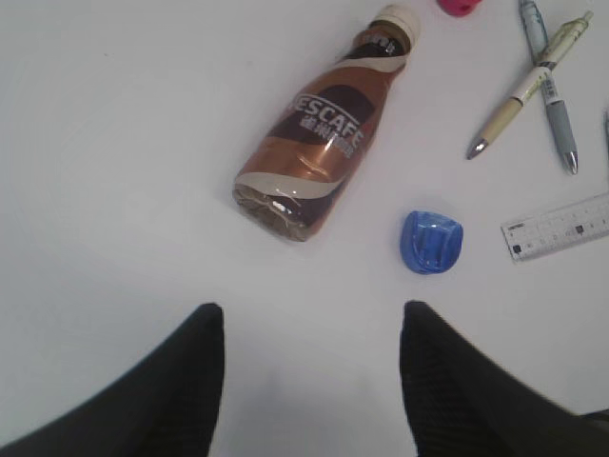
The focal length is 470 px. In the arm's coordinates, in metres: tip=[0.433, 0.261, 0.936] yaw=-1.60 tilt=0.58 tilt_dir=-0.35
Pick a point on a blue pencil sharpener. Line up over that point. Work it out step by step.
Blue pencil sharpener: at (432, 237)
Spot straight below the gripper: (250, 312)
Gap right in the picture ≈ 0.113 m
Gap up in the picture ≈ 0.048 m
Picture right, in the arm's axes = (cos(yaw), sin(yaw)) = (cos(-1.60), sin(-1.60)) = (-0.029, -1.000)
Picture up, in the arm's axes = (-sin(yaw), cos(yaw)) = (1.000, -0.029)
Move = gap right × picture right + gap up × picture up = 0.113 × (-0.029, -1.000) + 0.048 × (1.000, -0.029) = (0.045, -0.114) m
Goal = tip + move = (0.433, 0.261) + (0.045, -0.114) = (0.478, 0.147) m
Distance to move = √(0.045² + (-0.114)²) = 0.123 m
Lined up to begin with (within 0.02 m)? 0.123 ≥ 0.02, so no
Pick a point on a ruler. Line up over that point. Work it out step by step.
Ruler: at (580, 223)
Spot straight below the gripper: (250, 312)
Gap right in the picture ≈ 0.238 m
Gap up in the picture ≈ 0.066 m
Picture right, in the arm's axes = (cos(yaw), sin(yaw)) = (cos(-1.60), sin(-1.60)) = (-0.029, -1.000)
Picture up, in the arm's axes = (-sin(yaw), cos(yaw)) = (1.000, -0.029)
Move = gap right × picture right + gap up × picture up = 0.238 × (-0.029, -1.000) + 0.066 × (1.000, -0.029) = (0.059, -0.240) m
Goal = tip + move = (0.433, 0.261) + (0.059, -0.240) = (0.492, 0.021) m
Distance to move = √(0.059² + (-0.240)²) = 0.247 m
Lined up to begin with (within 0.02 m)? 0.247 ≥ 0.02, so no
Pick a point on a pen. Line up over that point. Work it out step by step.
Pen: at (572, 30)
Spot straight below the gripper: (250, 312)
Gap right in the picture ≈ 0.227 m
Gap up in the picture ≈ 0.205 m
Picture right, in the arm's axes = (cos(yaw), sin(yaw)) = (cos(-1.60), sin(-1.60)) = (-0.029, -1.000)
Picture up, in the arm's axes = (-sin(yaw), cos(yaw)) = (1.000, -0.029)
Move = gap right × picture right + gap up × picture up = 0.227 × (-0.029, -1.000) + 0.205 × (1.000, -0.029) = (0.198, -0.233) m
Goal = tip + move = (0.433, 0.261) + (0.198, -0.233) = (0.631, 0.028) m
Distance to move = √(0.198² + (-0.233)²) = 0.306 m
Lined up to begin with (within 0.02 m)? 0.306 ≥ 0.02, so no
